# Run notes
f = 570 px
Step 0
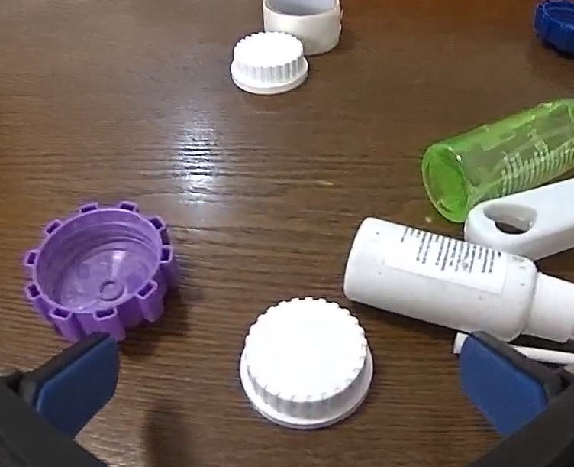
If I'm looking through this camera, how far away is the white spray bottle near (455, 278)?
17.1 centimetres.
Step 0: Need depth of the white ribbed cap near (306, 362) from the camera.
16.5 centimetres.
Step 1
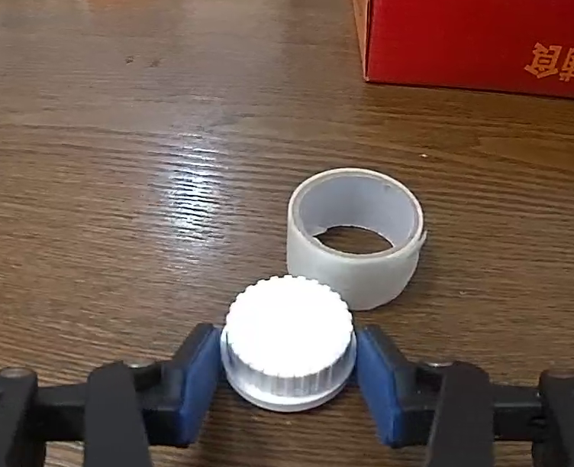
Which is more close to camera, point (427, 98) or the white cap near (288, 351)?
The white cap near (288, 351).
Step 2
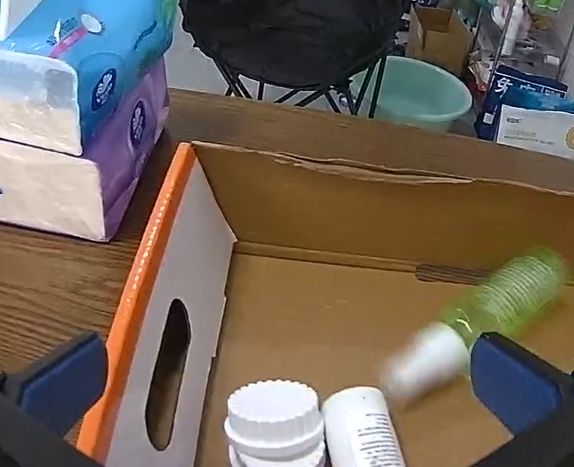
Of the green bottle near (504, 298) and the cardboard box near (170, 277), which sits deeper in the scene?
The green bottle.
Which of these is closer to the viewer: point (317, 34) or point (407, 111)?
Point (317, 34).
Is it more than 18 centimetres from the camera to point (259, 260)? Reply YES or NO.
YES.
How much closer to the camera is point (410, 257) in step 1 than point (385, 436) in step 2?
4.1 centimetres.
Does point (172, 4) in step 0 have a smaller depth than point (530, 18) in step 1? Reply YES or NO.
NO.
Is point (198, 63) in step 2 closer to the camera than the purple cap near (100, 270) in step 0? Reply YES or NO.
NO.
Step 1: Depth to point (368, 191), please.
20.1 centimetres.
